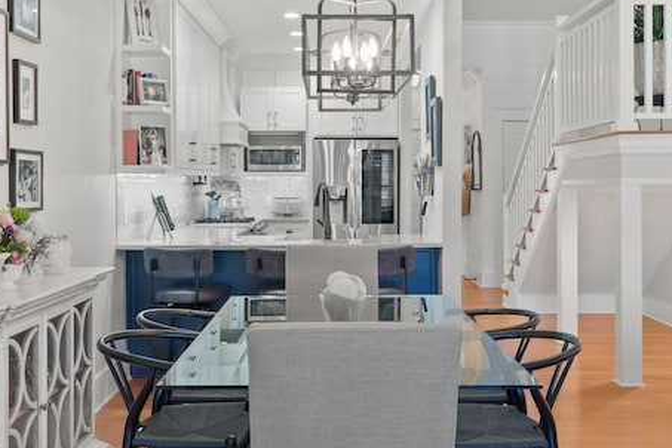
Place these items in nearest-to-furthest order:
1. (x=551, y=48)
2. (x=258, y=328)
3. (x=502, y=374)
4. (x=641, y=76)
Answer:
(x=258, y=328) → (x=502, y=374) → (x=641, y=76) → (x=551, y=48)

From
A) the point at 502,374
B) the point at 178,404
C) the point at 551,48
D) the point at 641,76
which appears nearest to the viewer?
the point at 502,374

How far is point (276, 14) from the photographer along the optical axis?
6525 millimetres

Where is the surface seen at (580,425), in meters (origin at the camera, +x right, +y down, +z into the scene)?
(1.32, 1.08, 4.05)

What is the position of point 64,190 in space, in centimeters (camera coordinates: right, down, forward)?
(-144, -18, 398)

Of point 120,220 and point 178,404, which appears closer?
point 178,404

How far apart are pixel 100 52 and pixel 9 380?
2.50 metres

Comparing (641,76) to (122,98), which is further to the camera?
(641,76)

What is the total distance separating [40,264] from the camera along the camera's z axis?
3.27 m

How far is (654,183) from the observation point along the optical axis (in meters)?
4.66

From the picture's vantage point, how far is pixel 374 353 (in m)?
1.64

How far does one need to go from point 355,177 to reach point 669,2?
4398mm

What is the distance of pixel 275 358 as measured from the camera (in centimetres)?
164

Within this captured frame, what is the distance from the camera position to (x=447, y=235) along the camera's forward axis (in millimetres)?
5004

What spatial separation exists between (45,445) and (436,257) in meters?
2.93

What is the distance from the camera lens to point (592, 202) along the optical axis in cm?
643

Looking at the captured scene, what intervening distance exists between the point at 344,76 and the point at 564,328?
3.78 metres

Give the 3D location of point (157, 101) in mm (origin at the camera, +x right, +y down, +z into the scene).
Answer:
(-1169, -804, 4881)

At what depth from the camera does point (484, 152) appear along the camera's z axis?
29.8ft

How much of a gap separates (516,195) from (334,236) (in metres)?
1.92

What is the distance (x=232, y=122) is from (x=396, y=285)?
10.9 feet

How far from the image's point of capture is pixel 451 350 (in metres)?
1.66
